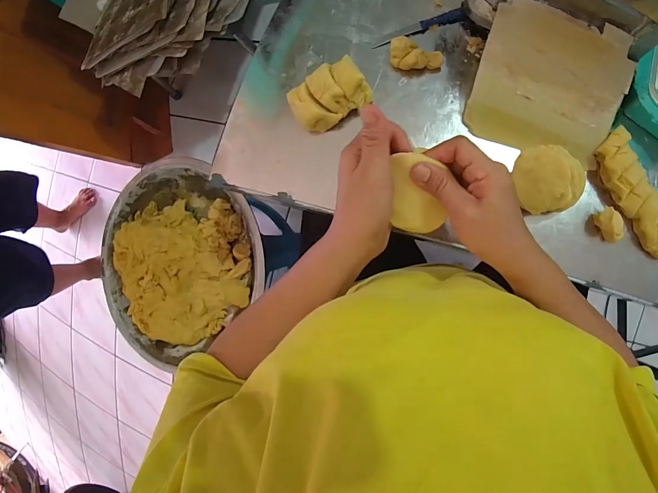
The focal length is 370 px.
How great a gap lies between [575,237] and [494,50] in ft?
0.778

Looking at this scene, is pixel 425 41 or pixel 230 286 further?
pixel 230 286

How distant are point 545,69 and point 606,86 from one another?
7.7 cm

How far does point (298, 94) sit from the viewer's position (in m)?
0.379

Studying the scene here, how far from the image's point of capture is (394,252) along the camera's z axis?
35.24 inches

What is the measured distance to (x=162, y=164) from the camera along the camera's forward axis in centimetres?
67.7

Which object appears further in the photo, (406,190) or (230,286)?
(230,286)

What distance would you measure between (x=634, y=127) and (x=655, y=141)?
0.039 metres

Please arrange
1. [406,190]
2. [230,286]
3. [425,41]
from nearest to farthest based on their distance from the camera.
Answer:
[406,190]
[425,41]
[230,286]

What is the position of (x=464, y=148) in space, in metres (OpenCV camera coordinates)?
(0.097, -0.074, 0.250)

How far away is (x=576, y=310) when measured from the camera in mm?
251

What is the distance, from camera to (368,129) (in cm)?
25.1

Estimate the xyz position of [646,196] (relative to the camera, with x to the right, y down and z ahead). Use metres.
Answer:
(0.358, -0.068, 0.302)

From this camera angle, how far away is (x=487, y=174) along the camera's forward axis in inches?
9.50

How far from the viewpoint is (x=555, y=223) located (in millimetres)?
356

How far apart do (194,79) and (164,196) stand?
607mm

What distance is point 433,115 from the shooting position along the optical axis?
383 mm

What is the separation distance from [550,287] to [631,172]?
0.208 m

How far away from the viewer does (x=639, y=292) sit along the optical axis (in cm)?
33.4

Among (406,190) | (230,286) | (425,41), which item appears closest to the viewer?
(406,190)

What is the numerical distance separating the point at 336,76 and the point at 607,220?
0.335m

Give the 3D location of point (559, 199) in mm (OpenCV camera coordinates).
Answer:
(225, -51, 310)
